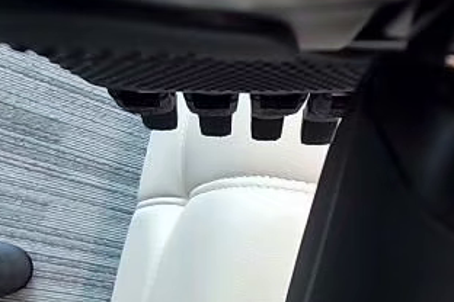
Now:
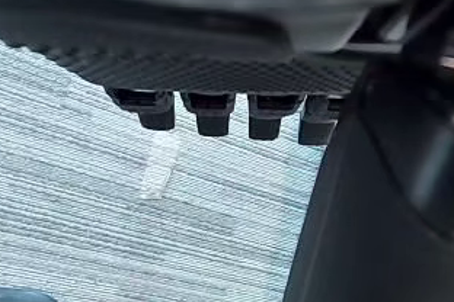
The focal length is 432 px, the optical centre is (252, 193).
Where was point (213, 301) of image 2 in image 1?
[29, 216]
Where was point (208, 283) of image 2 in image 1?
[24, 196]
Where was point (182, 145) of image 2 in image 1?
out of view
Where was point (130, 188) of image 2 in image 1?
out of view
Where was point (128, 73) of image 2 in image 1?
on the gripper
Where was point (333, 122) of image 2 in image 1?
on the gripper
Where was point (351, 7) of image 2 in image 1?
on the gripper
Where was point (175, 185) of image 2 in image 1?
out of view
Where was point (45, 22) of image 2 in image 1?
on the gripper
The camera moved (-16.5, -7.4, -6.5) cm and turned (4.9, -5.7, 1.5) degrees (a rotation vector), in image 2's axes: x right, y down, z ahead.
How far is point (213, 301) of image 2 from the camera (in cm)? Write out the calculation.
Same point in image 1: (29, 216)
Lens distortion: small
Corrected for the turn = (29, 216) rotated by (-4.9, 5.7, -1.5) degrees = (80, 257)
Parallax in x = 80 − 213 = -133 px
Pixels from centre = 80 − 252 = -172 px
Depth = (focal length × move right − pixels from centre × move ahead) / parallax = (432 × (-16.5) − (-172) × (-6.5)) / (-133) = (-7128 − 1118) / (-133) = -8246 / (-133) = 62.0 cm
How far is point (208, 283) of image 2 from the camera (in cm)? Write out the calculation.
Same point in image 1: (24, 196)
Lens distortion: small
Corrected for the turn = (24, 196) rotated by (-4.9, 5.7, -1.5) degrees = (76, 237)
Parallax in x = 76 − 208 = -132 px
Pixels from centre = 76 − 252 = -176 px
Depth = (focal length × move right − pixels from centre × move ahead) / parallax = (432 × (-16.5) − (-176) × (-6.5)) / (-132) = (-7128 − 1144) / (-132) = -8272 / (-132) = 62.7 cm
